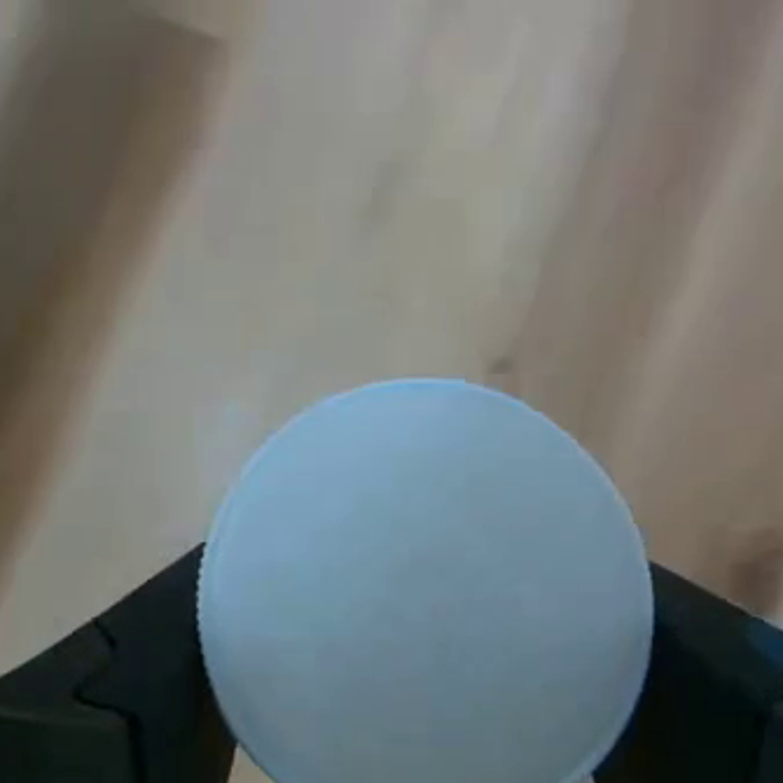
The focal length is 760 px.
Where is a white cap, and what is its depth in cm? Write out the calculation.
Pixel: (426, 592)
Endpoints: (199, 607), (650, 607)
Size in pixels = 650 - 199 = 451 px
True size ~ 4.4 cm
Depth = focal length * true size / size in pixels = 760 * 4.4 / 451 = 7.4 cm
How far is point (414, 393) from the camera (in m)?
0.08
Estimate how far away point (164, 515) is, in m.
0.19
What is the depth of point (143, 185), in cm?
20.3
